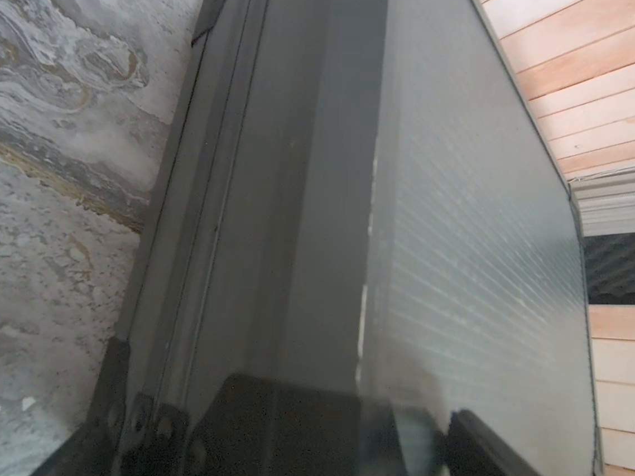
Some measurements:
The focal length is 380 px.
What is the distance that the fingertips are from the black corner cap at (273, 456) (centimetres)? Digits only. Answer: 2.9
